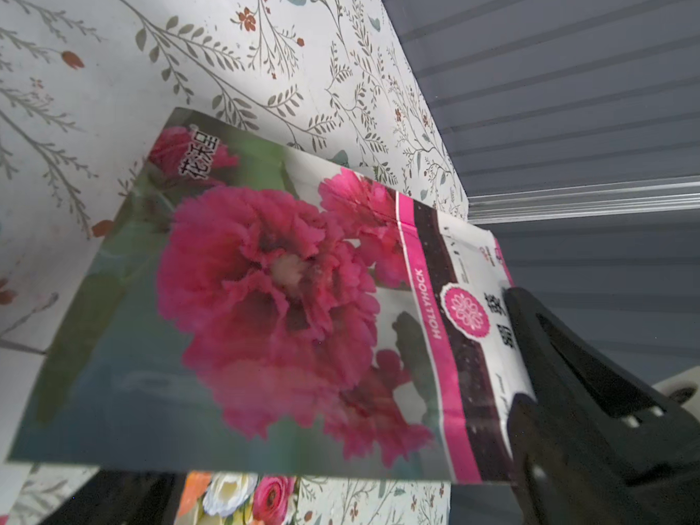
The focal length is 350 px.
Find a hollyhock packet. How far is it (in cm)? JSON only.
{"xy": [284, 332], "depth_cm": 9.8}
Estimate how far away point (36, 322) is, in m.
0.120
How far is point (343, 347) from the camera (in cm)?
10.5
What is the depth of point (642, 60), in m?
0.409
